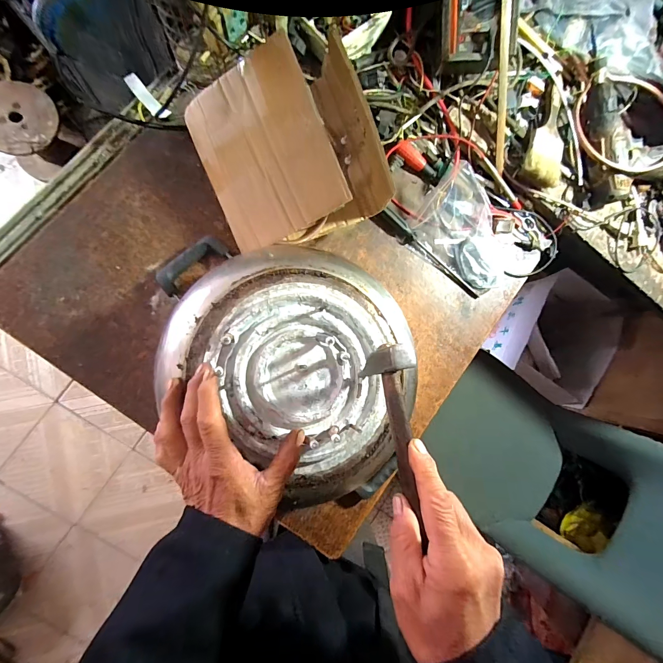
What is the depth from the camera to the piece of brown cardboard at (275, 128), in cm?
43.6
